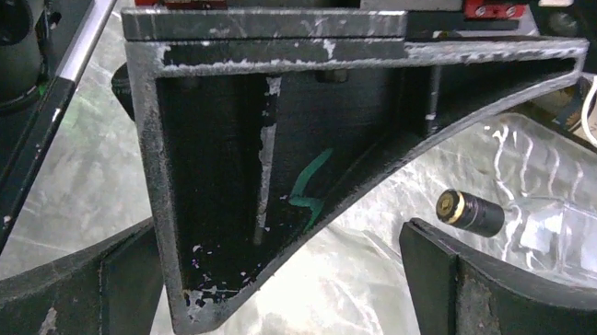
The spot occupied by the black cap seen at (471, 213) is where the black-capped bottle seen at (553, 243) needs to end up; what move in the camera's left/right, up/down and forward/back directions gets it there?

Left: 9.0 cm, up: 3.0 cm, back: 4.0 cm

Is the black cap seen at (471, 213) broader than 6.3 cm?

No

